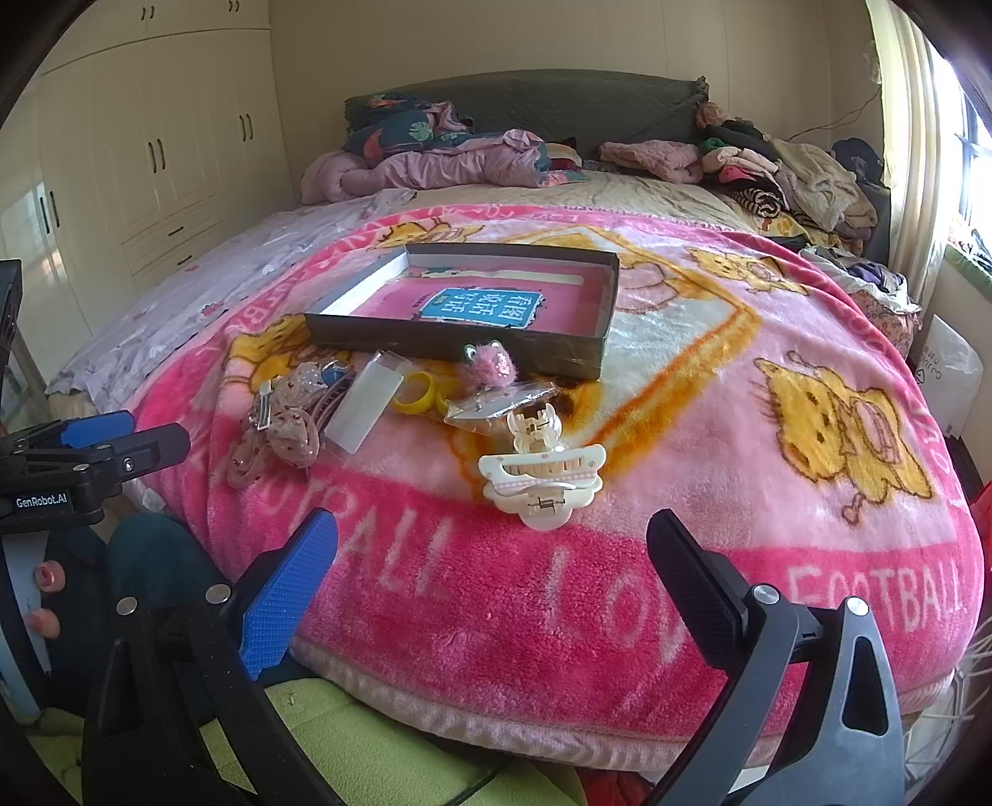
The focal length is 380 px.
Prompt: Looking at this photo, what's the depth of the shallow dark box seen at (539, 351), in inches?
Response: 11.8 inches

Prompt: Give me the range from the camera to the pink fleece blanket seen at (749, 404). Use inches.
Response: 10.2 inches

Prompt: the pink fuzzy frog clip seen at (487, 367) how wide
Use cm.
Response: 3.8 centimetres

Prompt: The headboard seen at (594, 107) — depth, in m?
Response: 1.511 metres

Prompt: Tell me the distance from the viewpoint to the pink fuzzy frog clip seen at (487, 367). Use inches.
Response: 10.4 inches

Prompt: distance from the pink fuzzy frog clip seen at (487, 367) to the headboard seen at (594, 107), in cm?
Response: 208.0 centimetres

